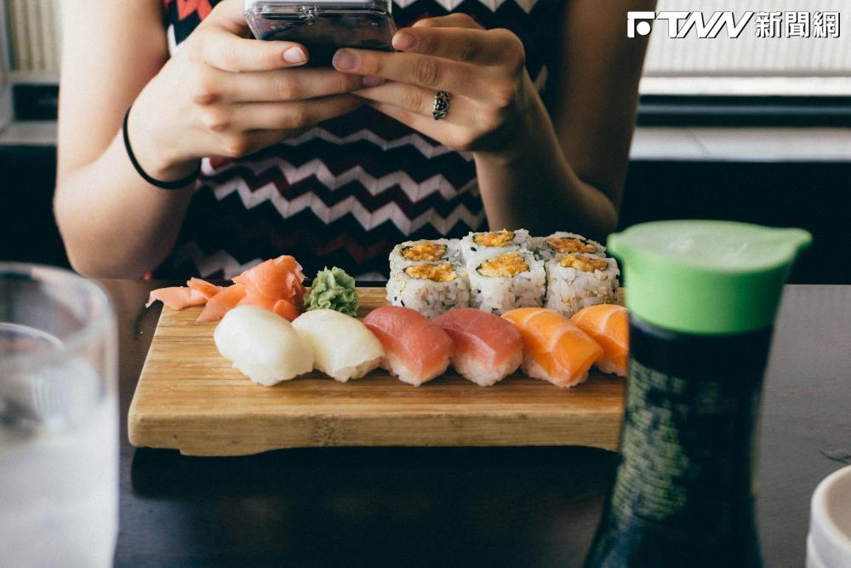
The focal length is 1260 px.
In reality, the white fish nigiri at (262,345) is 0.03 m wide.
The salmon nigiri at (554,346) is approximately 0.03 m in width.
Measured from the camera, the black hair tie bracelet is 0.76 m away.
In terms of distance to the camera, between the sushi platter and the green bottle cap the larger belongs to the sushi platter.
